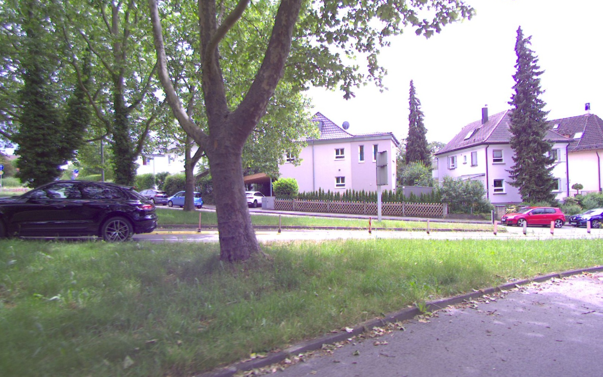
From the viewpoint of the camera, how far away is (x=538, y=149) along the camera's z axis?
33076 millimetres

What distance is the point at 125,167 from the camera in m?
18.3

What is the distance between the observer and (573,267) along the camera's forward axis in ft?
23.7

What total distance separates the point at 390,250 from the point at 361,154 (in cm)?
3027

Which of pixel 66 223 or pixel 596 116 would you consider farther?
pixel 596 116

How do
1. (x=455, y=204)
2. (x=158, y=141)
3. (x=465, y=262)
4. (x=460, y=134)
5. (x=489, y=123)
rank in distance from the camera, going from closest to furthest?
(x=465, y=262)
(x=158, y=141)
(x=455, y=204)
(x=489, y=123)
(x=460, y=134)

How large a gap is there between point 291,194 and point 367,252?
27735 mm

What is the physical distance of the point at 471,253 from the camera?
24.6 ft

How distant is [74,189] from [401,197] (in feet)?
89.7

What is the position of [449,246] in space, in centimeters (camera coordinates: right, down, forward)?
(307, 117, 771)

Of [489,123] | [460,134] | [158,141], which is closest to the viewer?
[158,141]

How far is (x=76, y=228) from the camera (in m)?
9.00

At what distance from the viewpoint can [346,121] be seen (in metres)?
44.1

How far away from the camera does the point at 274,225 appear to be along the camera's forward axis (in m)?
16.7

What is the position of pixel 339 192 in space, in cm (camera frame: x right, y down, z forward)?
(348, 37, 3376)

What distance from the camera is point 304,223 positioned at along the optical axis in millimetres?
17314

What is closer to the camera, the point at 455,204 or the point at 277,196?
the point at 455,204

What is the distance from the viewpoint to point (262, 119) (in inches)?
309

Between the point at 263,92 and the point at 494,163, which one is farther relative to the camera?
the point at 494,163

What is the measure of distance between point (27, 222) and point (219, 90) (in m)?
6.18

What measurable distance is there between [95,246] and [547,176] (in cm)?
3574

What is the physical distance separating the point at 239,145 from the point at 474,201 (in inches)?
1198

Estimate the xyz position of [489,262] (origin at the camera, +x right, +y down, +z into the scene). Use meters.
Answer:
(3.43, 1.29, 6.80)
